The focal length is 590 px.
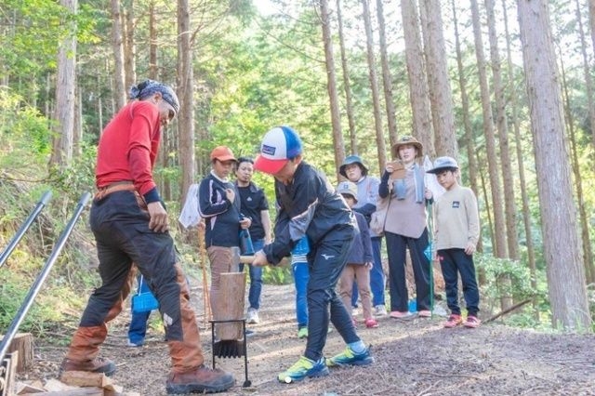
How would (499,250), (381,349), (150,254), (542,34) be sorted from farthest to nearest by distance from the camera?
1. (499,250)
2. (542,34)
3. (381,349)
4. (150,254)

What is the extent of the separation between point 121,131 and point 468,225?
4.03m

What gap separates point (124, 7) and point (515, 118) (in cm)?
1712

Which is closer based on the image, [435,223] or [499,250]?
[435,223]

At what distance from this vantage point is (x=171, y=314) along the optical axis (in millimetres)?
4211

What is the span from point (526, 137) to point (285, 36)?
13.8 m

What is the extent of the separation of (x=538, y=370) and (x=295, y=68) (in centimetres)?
2415

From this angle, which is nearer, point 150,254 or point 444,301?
point 150,254

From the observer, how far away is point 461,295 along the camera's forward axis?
11.6 m

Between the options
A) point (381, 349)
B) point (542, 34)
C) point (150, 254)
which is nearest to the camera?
point (150, 254)

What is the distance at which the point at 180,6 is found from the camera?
14781mm

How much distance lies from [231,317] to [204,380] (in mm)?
710

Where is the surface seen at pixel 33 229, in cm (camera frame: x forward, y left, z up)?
(952, 431, -51)

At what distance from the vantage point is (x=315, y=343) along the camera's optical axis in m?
4.57

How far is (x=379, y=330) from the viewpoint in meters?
6.69

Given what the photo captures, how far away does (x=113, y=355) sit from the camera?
20.2 feet

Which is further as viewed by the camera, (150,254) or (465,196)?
(465,196)

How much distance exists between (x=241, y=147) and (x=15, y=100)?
12836 mm

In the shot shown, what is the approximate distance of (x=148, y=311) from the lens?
6.49m

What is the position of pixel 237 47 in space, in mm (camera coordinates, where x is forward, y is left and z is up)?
(25031, 2566, 6424)

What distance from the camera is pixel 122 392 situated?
3996 mm

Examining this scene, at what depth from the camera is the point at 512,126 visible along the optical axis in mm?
29797

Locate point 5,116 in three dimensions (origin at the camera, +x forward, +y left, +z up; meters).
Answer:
(10.59, 5.29, 1.47)
